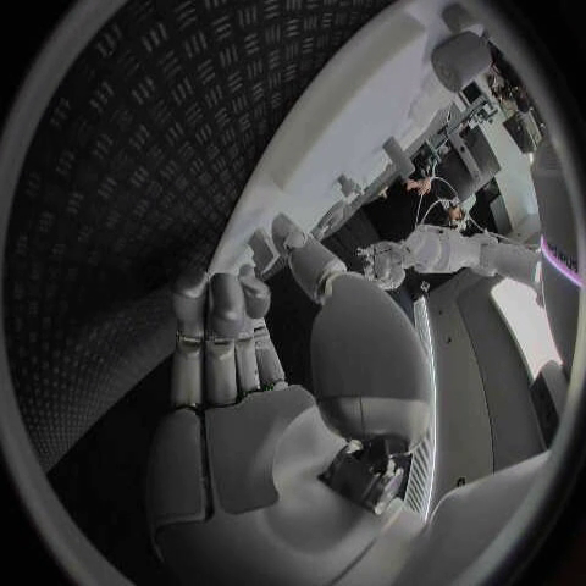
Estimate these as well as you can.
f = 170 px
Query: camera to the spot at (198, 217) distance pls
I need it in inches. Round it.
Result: ~3 inches
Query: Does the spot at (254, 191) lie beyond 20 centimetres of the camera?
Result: no
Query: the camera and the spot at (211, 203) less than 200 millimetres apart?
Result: yes
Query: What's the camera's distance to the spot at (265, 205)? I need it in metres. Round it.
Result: ~0.10 metres
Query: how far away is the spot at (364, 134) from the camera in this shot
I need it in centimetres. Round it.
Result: ~8 centimetres
